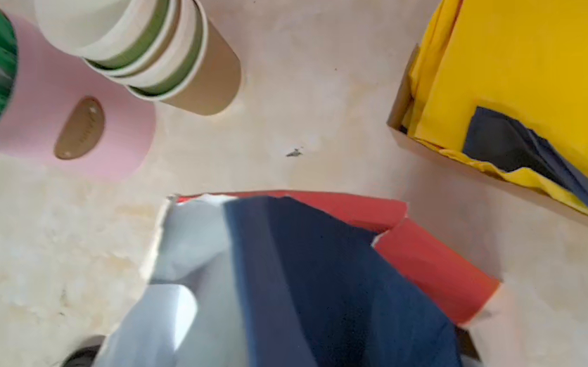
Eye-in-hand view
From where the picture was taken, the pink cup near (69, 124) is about 39.8 cm away.
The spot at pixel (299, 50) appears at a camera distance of 44.1 cm.
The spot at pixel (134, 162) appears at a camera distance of 48.1 cm.
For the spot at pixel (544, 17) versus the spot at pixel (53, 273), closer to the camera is the spot at pixel (544, 17).
